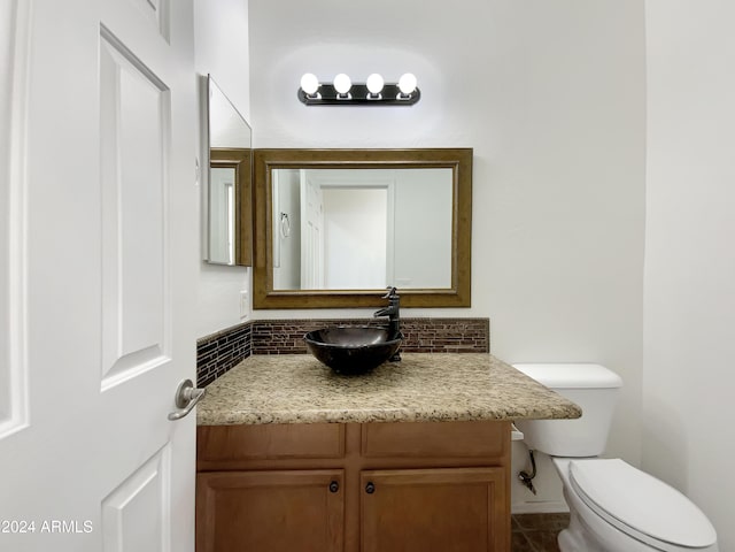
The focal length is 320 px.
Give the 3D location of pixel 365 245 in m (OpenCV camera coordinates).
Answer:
(-0.01, -0.14, 1.49)

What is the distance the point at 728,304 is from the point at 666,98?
0.93 meters

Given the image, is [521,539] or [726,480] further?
[521,539]

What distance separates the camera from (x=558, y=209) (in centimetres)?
154

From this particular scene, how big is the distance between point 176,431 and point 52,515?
293 mm

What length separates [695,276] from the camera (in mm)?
1339

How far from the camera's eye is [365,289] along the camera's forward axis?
1.50 metres

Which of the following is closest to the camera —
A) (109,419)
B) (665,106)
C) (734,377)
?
(109,419)

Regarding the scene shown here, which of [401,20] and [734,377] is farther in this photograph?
[401,20]

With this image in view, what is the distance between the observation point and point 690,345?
1358 millimetres

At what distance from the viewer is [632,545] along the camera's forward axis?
37.5 inches

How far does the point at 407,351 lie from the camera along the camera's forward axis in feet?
4.96

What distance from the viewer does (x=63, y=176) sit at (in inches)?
16.8

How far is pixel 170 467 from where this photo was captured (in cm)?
68

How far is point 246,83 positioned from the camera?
146cm

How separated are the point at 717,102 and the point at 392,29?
1346 mm

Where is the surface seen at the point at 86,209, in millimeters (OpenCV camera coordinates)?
(-401, -94, 464)

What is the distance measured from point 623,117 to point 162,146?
191 cm

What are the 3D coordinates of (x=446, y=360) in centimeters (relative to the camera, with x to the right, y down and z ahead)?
(34, 37, 141)

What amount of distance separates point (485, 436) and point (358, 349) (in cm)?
46

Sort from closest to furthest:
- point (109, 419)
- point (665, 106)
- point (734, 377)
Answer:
point (109, 419)
point (734, 377)
point (665, 106)

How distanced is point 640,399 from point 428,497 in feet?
4.20
